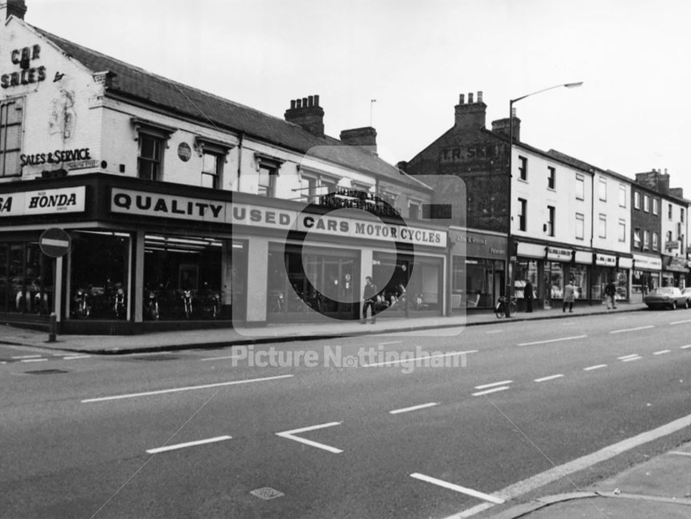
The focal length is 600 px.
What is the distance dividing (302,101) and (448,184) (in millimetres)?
11882

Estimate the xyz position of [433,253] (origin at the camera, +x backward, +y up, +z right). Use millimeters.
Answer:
(-29365, 277, 4324)

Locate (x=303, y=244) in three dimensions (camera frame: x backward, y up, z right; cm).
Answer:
(-2324, 59, -165)

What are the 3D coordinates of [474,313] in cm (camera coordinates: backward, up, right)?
(-3236, -290, 702)

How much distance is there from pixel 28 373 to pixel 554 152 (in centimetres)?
3999

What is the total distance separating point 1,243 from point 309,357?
12.6 meters

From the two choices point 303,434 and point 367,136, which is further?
point 367,136

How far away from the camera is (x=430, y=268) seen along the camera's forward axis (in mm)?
29850

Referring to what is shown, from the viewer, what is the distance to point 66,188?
1824cm

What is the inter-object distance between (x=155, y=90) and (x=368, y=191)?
35.7 ft

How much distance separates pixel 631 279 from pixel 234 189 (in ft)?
123

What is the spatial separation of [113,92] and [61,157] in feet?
8.92

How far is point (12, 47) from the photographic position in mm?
20553

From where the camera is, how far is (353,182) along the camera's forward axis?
2762cm

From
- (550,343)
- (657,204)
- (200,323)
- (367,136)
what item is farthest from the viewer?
(657,204)

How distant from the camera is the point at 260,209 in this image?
21.3m

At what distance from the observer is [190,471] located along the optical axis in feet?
17.6

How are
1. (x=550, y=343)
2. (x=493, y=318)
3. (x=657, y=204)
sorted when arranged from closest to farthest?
(x=550, y=343), (x=493, y=318), (x=657, y=204)

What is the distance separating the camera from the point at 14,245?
64.7ft

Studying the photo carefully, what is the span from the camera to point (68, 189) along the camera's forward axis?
18.2 metres

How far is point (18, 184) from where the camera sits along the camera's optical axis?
1922 cm

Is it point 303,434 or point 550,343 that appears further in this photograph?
point 550,343

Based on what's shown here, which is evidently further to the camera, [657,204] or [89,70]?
[657,204]
